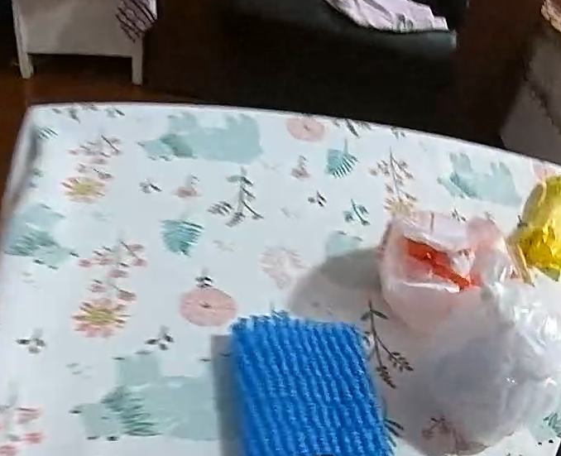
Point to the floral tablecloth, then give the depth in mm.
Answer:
[142,246], 230 mm

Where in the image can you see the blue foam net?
(304, 420)

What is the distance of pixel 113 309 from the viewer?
0.201m

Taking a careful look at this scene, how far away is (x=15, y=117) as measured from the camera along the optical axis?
1.207 m

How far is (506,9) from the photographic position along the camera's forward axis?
3.446 feet

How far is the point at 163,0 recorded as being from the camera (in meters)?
1.135

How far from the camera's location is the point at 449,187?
31.5 centimetres

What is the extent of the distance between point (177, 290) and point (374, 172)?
5.88 inches

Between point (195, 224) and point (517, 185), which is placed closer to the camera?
point (195, 224)

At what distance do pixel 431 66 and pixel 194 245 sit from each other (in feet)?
3.488

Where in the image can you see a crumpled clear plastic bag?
(498, 374)

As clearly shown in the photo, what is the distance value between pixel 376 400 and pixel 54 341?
12.7 centimetres

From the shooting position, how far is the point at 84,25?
4.168 ft

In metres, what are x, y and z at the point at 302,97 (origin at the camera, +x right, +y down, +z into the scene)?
(0.059, -0.331, 1.259)

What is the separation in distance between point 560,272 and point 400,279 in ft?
0.483

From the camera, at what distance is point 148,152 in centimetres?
27.8

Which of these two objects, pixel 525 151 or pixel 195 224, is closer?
pixel 195 224

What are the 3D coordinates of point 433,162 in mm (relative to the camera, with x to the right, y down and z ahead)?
(101, -46, 326)

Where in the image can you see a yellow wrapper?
[549, 229]

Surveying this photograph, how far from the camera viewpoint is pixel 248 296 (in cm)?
22.1

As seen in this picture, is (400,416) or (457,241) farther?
(457,241)
